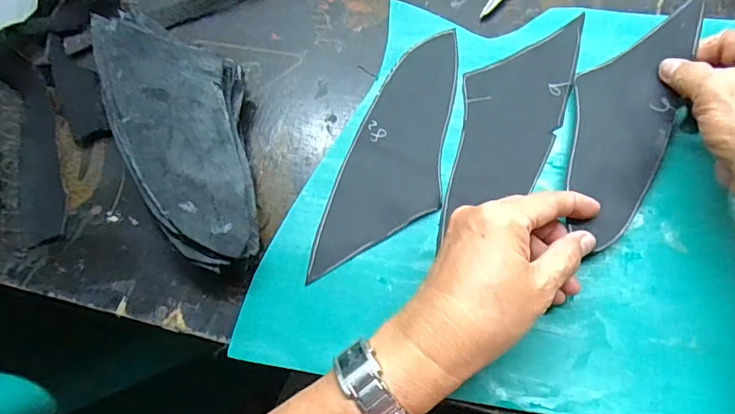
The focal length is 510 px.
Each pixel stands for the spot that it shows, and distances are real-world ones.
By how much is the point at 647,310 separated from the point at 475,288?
132 millimetres

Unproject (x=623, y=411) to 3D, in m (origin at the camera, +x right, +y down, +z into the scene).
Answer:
(0.149, 0.119, 0.284)

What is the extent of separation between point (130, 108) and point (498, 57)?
0.257 m

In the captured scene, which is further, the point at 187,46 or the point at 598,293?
the point at 187,46

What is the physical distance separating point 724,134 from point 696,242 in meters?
0.079

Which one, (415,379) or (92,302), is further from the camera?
(92,302)

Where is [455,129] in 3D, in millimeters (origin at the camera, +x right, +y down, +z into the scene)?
(63, -55, 356)

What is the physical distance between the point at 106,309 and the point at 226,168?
0.397ft

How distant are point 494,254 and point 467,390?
3.77 inches

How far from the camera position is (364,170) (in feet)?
1.151

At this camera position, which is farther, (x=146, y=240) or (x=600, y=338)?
(x=146, y=240)

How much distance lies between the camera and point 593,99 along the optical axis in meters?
0.341

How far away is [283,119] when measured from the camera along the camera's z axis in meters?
0.374

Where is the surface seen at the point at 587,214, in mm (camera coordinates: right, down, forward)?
(138, 5, 307)

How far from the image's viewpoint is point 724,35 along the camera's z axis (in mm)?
315

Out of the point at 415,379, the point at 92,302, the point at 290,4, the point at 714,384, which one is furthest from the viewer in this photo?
the point at 290,4

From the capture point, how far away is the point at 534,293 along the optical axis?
0.861 feet

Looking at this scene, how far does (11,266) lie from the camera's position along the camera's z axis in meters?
0.364

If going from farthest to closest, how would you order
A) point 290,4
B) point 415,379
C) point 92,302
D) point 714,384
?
point 290,4
point 92,302
point 714,384
point 415,379

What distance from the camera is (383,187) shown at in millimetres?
347

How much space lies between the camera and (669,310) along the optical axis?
0.996ft

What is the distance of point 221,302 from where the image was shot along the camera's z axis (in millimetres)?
339

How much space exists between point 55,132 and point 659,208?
42.8cm
